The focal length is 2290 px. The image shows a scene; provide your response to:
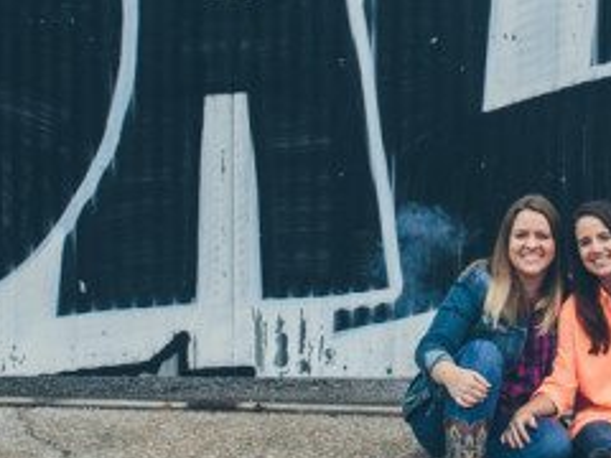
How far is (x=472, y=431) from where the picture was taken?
729 centimetres

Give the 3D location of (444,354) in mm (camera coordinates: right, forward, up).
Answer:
(440, 7262, -400)

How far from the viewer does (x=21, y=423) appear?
27.3 feet

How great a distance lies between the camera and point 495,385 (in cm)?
723

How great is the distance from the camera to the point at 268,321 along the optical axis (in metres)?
8.31

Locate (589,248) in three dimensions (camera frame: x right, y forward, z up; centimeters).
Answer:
(92, 739, -6)

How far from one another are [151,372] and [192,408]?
207 millimetres

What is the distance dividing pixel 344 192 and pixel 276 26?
65 cm

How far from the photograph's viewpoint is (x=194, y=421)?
8.32 meters

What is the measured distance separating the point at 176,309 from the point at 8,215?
2.32 ft

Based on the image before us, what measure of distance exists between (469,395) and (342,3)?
176 centimetres

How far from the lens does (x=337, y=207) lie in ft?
27.1

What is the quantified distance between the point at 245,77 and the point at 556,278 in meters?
1.49

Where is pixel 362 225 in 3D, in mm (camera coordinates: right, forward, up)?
(207, 8257, 14)

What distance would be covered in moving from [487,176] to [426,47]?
0.52 m

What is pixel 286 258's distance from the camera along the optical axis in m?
8.29

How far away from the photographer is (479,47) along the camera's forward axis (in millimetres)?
8200

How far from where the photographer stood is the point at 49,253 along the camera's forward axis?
8.39 m
